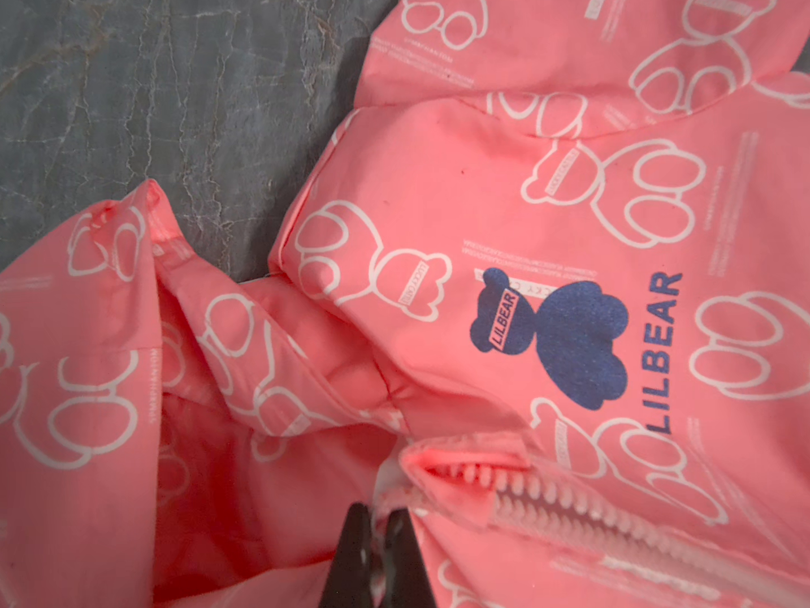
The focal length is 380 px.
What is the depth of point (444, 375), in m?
0.143
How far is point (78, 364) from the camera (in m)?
0.131
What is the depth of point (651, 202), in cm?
16.2
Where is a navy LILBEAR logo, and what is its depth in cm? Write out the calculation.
Position in the image: (578, 323)
Opposite edges: (476, 317), (612, 350)
Span in pixels = sqrt((612 - 476)**2 + (350 - 317)**2) = 140 px
True span ~ 5.8 cm
Depth = focal length * true span / span in pixels = 380 * 5.8 / 140 = 15.7 cm
